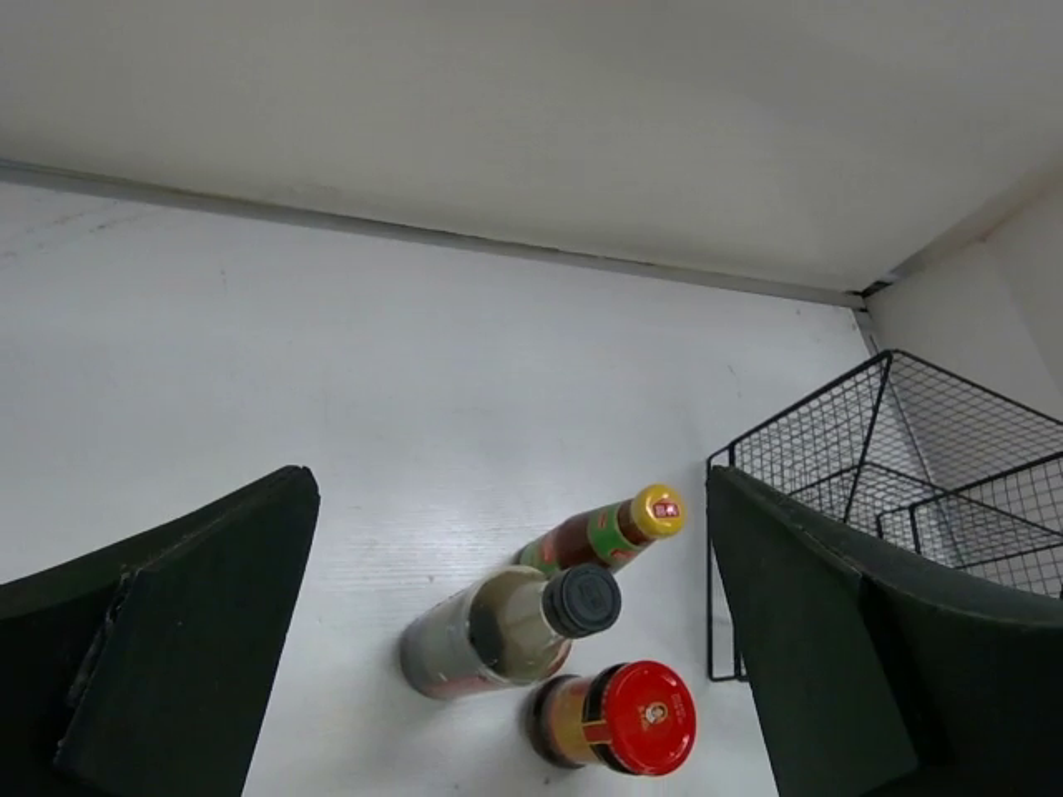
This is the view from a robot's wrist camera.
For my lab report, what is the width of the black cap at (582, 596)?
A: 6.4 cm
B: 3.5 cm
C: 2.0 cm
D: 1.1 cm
B
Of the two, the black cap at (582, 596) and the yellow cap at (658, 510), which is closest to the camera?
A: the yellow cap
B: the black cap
B
